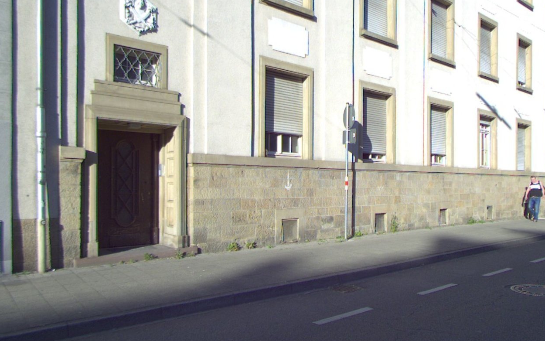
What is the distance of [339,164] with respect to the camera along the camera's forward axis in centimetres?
1067

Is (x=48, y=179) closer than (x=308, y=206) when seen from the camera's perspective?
Yes

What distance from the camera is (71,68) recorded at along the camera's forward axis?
23.7 ft

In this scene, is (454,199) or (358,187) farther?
(454,199)

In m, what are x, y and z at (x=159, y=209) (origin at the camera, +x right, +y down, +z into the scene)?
(-2.23, 0.76, 8.74)

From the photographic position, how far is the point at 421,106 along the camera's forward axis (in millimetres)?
13014

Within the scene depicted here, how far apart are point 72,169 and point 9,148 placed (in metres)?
0.88

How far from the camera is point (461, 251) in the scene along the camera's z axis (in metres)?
9.25

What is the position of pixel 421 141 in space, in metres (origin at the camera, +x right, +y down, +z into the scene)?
(4.53, -0.84, 12.93)

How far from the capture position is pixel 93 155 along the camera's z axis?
7364 millimetres

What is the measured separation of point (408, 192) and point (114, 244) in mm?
8162

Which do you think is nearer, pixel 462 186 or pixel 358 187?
pixel 358 187

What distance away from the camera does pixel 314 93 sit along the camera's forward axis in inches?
409

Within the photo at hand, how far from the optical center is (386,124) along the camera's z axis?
12369 mm

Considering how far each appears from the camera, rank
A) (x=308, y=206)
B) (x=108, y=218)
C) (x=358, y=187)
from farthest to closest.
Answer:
(x=358, y=187)
(x=308, y=206)
(x=108, y=218)

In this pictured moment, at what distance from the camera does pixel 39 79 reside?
681cm

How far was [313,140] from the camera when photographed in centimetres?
1032

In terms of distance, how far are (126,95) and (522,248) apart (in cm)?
931

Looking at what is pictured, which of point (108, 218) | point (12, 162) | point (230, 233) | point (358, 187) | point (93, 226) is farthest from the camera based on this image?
point (358, 187)

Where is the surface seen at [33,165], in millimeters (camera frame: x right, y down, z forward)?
(-3606, -72, 6811)

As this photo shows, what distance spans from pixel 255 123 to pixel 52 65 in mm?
3913

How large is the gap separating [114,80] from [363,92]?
20.9ft

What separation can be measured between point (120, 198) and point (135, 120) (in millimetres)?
1530
